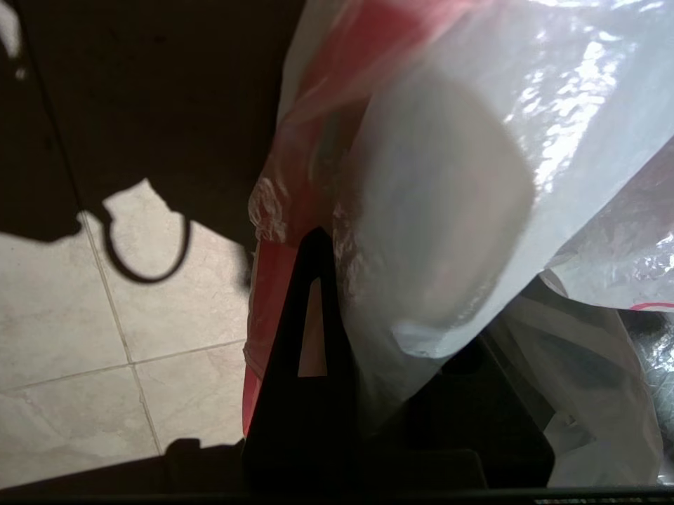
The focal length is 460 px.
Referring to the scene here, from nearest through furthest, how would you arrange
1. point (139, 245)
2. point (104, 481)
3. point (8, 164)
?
point (8, 164), point (139, 245), point (104, 481)

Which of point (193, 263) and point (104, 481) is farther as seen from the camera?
point (104, 481)

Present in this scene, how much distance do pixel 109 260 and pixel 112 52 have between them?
0.147 metres

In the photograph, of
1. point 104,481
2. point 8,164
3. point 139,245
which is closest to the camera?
point 8,164

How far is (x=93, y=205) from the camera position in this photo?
317 mm

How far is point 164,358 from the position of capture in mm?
390

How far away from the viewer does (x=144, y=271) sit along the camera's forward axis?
1.151 ft

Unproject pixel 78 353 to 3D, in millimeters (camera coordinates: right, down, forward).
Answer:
(-212, 83, 362)

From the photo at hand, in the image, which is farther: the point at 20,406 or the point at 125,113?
the point at 20,406

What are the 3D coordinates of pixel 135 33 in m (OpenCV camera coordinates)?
(-0.126, -0.138, 0.281)

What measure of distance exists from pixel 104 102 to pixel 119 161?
40mm

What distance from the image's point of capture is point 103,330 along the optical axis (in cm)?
36.0

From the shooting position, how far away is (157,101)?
302 mm

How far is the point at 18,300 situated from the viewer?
328mm

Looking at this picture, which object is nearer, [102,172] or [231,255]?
[102,172]

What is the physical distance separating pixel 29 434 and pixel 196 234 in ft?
0.772

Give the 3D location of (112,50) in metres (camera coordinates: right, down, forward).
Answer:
(-0.141, -0.127, 0.280)

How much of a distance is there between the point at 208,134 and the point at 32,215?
0.134 meters

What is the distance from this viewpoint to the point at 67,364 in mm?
363

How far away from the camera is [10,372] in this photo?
0.350 metres

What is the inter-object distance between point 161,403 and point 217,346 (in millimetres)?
77

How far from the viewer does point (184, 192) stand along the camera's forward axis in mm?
335

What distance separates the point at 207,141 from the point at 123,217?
83mm
